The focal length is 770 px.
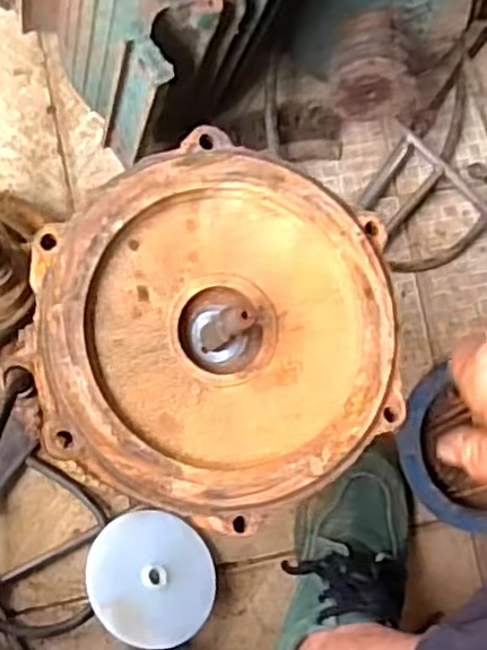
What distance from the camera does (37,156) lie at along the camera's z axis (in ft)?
2.266

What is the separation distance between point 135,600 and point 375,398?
0.358 metres

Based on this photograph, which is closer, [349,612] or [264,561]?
[349,612]

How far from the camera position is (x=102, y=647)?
0.619 meters

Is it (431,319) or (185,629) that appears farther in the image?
(431,319)

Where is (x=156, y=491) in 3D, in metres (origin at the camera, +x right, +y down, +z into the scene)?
(-0.034, 0.066, 0.298)

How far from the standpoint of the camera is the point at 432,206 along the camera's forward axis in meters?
0.785

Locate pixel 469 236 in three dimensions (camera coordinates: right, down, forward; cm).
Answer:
(20.9, -7.9, 78.5)

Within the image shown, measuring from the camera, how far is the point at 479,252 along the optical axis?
0.791m

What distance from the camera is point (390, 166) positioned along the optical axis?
75.9cm

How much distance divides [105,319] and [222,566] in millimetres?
411

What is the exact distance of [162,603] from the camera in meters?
0.606

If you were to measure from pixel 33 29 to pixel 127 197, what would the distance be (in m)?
0.438

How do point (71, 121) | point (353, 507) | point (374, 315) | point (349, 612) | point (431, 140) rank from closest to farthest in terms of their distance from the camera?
point (374, 315), point (349, 612), point (353, 507), point (71, 121), point (431, 140)

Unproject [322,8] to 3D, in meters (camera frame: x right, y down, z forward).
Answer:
(0.061, -0.257, 0.693)

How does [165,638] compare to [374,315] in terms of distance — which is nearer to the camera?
[374,315]

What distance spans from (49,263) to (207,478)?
10.6 centimetres

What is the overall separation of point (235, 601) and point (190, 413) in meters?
0.403

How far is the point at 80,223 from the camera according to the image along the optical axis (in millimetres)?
310

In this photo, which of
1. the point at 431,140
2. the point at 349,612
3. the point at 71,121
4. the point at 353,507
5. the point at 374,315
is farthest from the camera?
the point at 431,140

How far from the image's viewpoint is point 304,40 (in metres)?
0.724

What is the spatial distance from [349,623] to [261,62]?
0.448 metres

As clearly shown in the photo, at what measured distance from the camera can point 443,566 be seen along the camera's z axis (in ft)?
2.311
